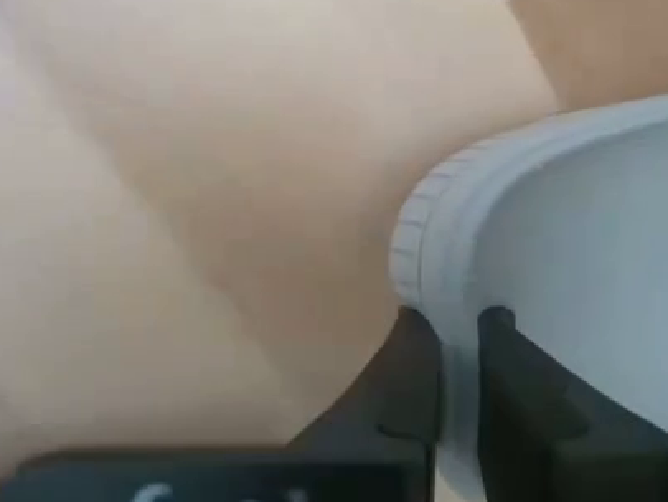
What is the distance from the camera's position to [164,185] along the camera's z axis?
0.121 meters

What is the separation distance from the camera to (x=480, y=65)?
4.84 inches

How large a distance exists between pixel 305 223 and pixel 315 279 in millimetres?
13

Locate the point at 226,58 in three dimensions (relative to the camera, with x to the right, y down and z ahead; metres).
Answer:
(-0.022, -0.041, 0.117)

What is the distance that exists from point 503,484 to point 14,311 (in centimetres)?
10.4

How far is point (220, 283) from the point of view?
0.411ft

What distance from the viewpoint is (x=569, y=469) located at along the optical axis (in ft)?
0.174

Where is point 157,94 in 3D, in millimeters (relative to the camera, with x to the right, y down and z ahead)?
(-36, -33, 117)

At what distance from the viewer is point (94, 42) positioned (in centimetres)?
11.4

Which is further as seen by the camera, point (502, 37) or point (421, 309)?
point (502, 37)

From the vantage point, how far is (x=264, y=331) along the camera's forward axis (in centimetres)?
12.8

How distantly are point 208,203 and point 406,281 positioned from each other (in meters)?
0.048

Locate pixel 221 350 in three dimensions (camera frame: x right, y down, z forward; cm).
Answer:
(-2.5, 2.3, 12.8)

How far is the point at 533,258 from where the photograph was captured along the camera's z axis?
0.399ft

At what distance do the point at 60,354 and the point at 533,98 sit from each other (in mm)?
122

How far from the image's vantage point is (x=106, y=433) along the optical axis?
0.420 feet

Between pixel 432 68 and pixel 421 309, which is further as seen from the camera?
pixel 432 68

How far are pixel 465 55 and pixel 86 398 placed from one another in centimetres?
11.5

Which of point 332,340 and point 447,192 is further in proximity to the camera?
point 332,340

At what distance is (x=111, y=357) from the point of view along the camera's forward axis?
125 mm

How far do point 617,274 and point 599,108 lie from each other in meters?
0.043
